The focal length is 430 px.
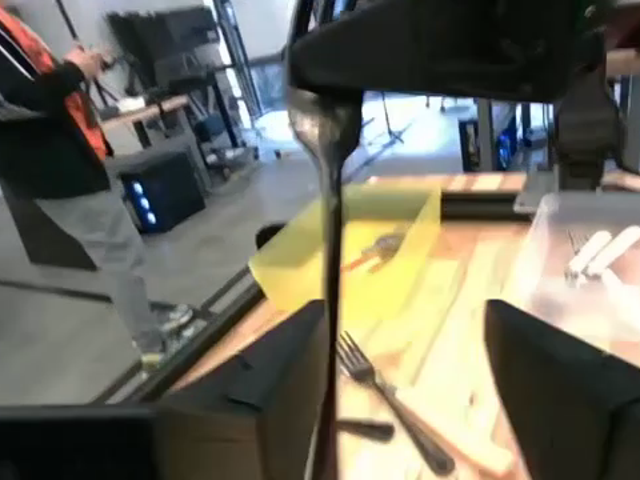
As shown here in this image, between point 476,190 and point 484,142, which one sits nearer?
point 476,190

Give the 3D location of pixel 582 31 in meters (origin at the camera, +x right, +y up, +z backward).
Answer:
(0.079, 0.063, -0.122)

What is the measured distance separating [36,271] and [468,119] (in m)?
3.133

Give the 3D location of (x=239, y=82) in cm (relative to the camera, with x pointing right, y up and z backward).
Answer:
(-91.9, 183.8, -515.5)

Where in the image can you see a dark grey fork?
(328, 254)

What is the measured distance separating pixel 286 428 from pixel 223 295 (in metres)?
2.308

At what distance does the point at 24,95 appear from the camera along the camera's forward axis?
1.340 m

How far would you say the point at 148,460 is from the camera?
0.038 metres

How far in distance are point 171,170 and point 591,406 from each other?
350.1cm

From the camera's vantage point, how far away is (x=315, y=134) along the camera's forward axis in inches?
4.99

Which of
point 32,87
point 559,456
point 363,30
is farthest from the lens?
point 32,87

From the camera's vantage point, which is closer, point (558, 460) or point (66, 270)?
point (558, 460)

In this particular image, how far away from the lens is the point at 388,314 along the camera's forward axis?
18.68 inches

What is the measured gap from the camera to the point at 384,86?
0.418 ft

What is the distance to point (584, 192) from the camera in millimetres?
523

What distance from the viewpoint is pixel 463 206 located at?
2.094ft

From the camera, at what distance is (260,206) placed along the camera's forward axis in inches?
132.04

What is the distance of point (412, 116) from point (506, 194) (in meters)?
4.111
